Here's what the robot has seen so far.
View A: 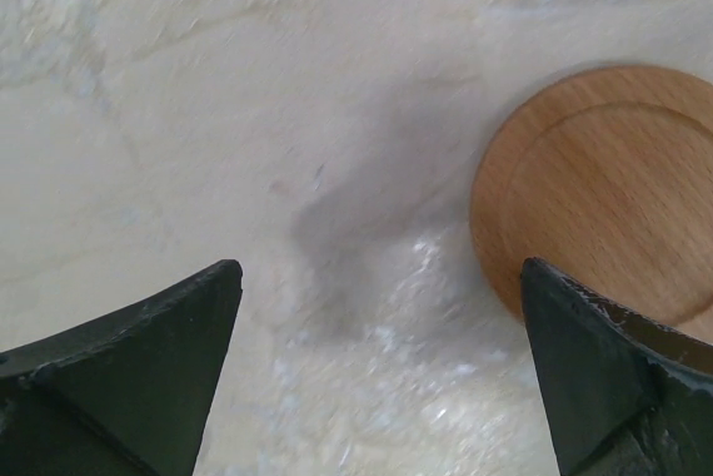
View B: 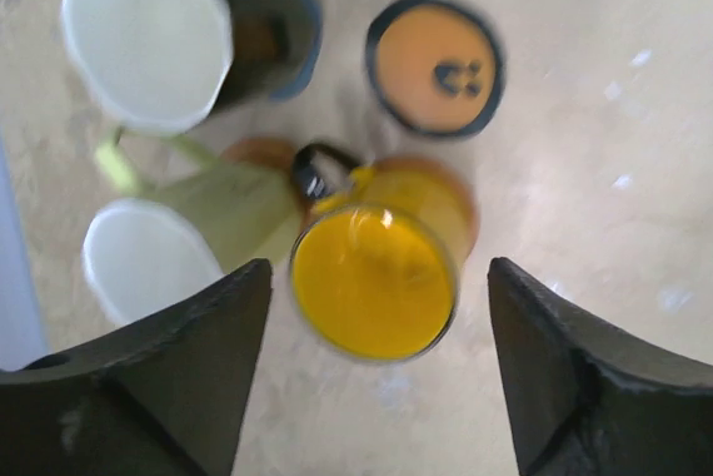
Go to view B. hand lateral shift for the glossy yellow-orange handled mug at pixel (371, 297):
0.010 m to the left
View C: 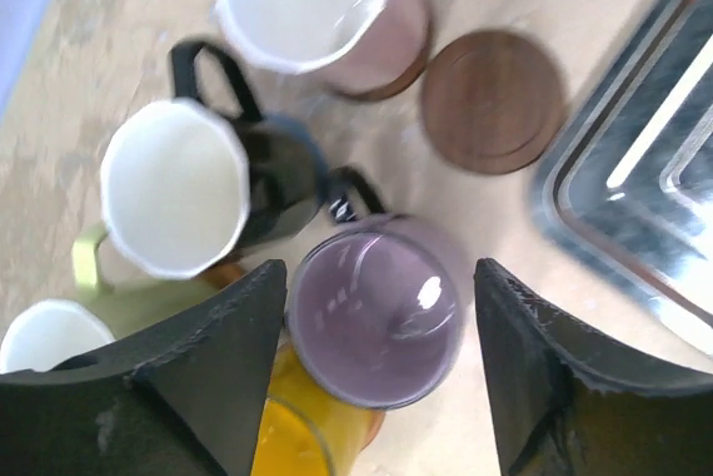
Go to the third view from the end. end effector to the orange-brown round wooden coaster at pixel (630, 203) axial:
0.012 m
